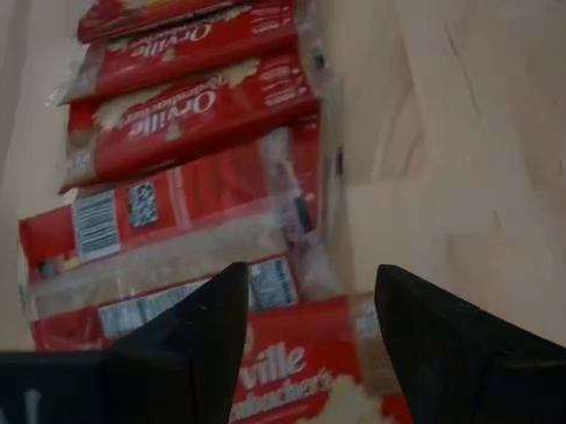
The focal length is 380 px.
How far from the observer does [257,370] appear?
0.173 meters

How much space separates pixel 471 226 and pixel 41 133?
303 mm

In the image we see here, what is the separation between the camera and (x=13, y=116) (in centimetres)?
30.2

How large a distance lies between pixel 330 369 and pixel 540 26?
0.229m

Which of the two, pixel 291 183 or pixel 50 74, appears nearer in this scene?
pixel 291 183

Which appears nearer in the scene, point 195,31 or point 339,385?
point 339,385

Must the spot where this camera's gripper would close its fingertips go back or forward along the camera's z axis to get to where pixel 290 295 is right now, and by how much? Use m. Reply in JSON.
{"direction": "forward", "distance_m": 0.078}

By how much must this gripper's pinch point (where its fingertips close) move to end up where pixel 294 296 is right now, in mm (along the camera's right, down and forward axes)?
(-4, 21, 77)

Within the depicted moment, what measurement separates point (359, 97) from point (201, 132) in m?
0.099

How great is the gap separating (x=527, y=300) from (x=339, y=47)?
18.5 cm

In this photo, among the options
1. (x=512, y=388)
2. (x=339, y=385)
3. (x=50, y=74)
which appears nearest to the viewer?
(x=512, y=388)

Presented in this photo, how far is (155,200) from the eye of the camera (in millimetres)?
202

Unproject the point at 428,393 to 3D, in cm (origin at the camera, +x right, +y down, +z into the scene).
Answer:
(2.9, 3.6, 7.6)

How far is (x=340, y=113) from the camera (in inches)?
9.25

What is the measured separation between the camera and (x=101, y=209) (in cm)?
20.9

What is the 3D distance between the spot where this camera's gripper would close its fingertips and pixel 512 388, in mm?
61

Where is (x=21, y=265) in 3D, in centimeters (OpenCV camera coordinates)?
(-17.6, 3.6, 25.4)

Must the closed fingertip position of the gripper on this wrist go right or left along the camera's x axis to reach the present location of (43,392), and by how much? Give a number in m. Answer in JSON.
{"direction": "left", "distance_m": 0.032}

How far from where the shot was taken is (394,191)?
212 mm

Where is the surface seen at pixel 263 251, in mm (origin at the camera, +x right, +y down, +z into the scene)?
(-10, 19, 188)

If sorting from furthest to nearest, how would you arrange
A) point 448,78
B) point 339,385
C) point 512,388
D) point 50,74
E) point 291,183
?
1. point 50,74
2. point 448,78
3. point 291,183
4. point 339,385
5. point 512,388

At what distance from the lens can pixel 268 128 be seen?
0.211 meters

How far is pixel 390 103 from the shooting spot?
230mm

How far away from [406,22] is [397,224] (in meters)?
0.136

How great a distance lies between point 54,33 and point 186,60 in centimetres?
17.3

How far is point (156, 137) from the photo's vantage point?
216 millimetres

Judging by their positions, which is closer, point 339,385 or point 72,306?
point 339,385
